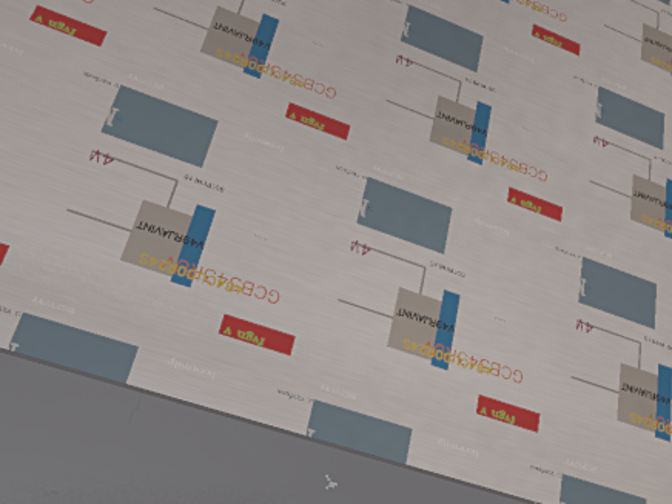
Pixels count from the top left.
(1) the depth at the point at (48, 427)? Roughly is fine. Say it as you would aloud.
Solution: two hundred thirty-six millimetres
(2) How far does the point at (609, 76) lie from the point of view of this shot? Roughly is fine. Say it as you would aloud.
Solution: one thousand two hundred ninety-five millimetres
(3) Give the depth of the point at (259, 124) relative to the camera. Roughly is fine. Say it as you would aloud.
Solution: one thousand eighty-six millimetres
